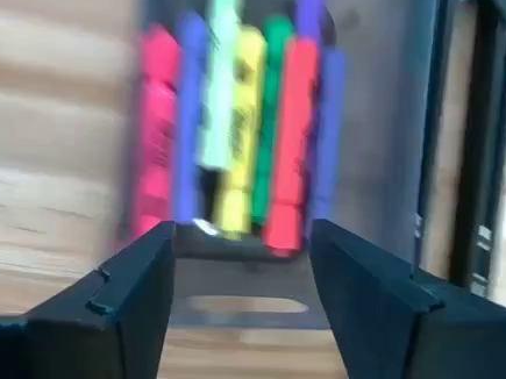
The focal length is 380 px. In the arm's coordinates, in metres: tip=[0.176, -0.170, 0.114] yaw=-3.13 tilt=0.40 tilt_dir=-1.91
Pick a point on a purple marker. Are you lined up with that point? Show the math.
Purple marker: at (193, 26)
Going straight down, the gripper lands at: (204, 205)
Offset right in the image ≈ -0.006 m
Offset up in the image ≈ 0.102 m
Image right, in the arm's axes = (cos(yaw), sin(yaw)) = (cos(-3.13), sin(-3.13)) = (-1.000, -0.012)
Image up, in the arm's axes = (-sin(yaw), cos(yaw)) = (0.012, -1.000)
Move = offset right · image right + offset up · image up = -0.006 · (-1.000, -0.012) + 0.102 · (0.012, -1.000) = (0.007, -0.102) m
New position = tip + move = (0.176, -0.170) + (0.007, -0.102) = (0.183, -0.272) m
Distance to move = √(0.007² + (-0.102)²) = 0.102 m
Lined up (within 0.02 m)? 0.102 ≥ 0.02, so no
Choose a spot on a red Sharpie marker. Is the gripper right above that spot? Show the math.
Red Sharpie marker: at (283, 229)
Going straight down, the gripper lands at: (204, 205)
Offset right in the image ≈ 0.042 m
Offset up in the image ≈ -0.012 m
Image right, in the arm's axes = (cos(yaw), sin(yaw)) = (cos(-3.13), sin(-3.13)) = (-1.000, -0.012)
Image up, in the arm's axes = (-sin(yaw), cos(yaw)) = (0.012, -1.000)
Move = offset right · image right + offset up · image up = 0.042 · (-1.000, -0.012) + (-0.012) · (0.012, -1.000) = (-0.042, 0.011) m
New position = tip + move = (0.176, -0.170) + (-0.042, 0.011) = (0.134, -0.159) m
Distance to move = √((-0.042)² + 0.011²) = 0.043 m
Lined up (within 0.02 m)? 0.043 ≥ 0.02, so no
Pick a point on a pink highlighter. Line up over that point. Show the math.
Pink highlighter: at (151, 211)
Going straight down, the gripper lands at: (204, 205)
Offset right in the image ≈ -0.029 m
Offset up in the image ≈ -0.002 m
Image right, in the arm's axes = (cos(yaw), sin(yaw)) = (cos(-3.13), sin(-3.13)) = (-1.000, -0.012)
Image up, in the arm's axes = (-sin(yaw), cos(yaw)) = (0.012, -1.000)
Move = offset right · image right + offset up · image up = -0.029 · (-1.000, -0.012) + (-0.002) · (0.012, -1.000) = (0.029, 0.002) m
New position = tip + move = (0.176, -0.170) + (0.029, 0.002) = (0.205, -0.168) m
Distance to move = √(0.029² + 0.002²) = 0.029 m
Lined up before the move (within 0.02 m)? 0.029 ≥ 0.02, so no
